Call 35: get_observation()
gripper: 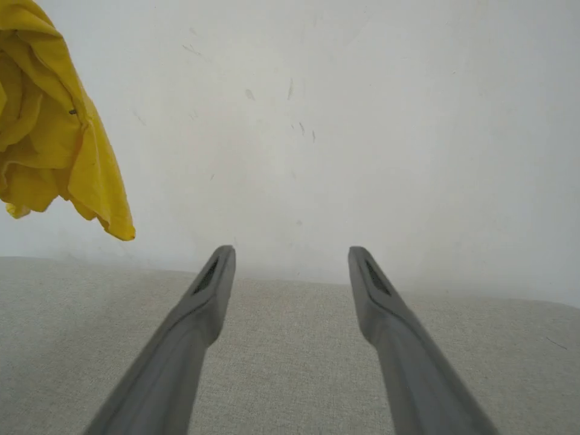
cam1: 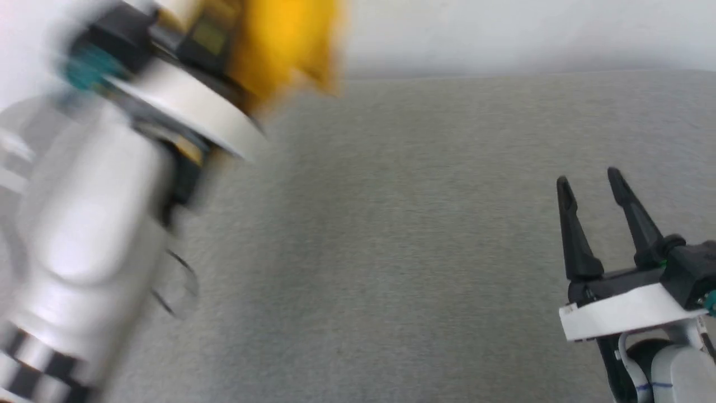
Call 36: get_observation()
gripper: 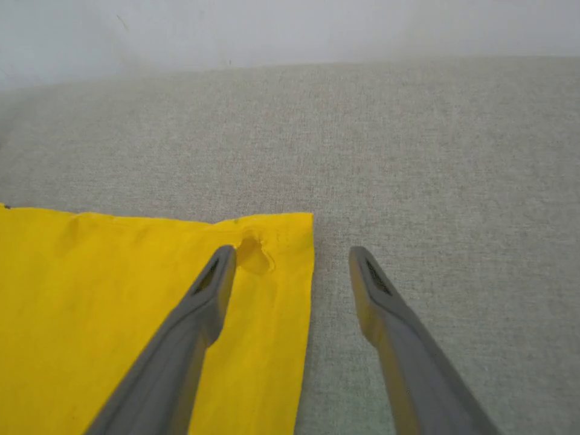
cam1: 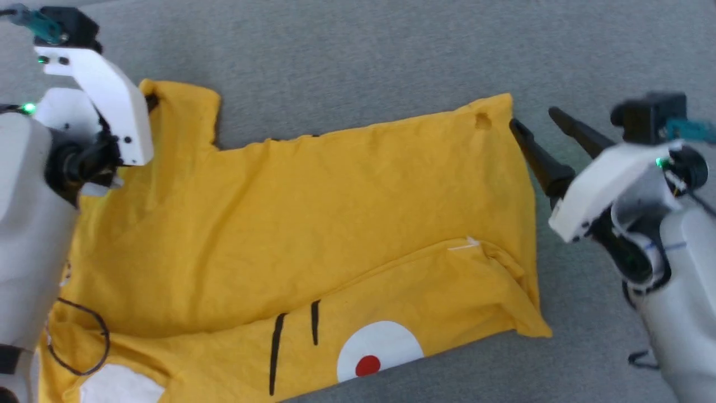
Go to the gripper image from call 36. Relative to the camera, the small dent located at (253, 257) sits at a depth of 6.2 inches.
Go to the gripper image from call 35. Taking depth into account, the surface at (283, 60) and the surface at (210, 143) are 7.0 inches apart.
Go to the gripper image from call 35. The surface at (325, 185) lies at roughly 19.5 inches from the camera.
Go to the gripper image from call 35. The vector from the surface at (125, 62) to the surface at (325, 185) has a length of 14.9 inches.
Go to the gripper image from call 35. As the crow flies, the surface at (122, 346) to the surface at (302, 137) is 14.3 inches.
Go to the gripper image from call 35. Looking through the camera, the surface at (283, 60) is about 16.9 inches away.
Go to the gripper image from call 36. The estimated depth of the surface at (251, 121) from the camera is 8.9 inches.
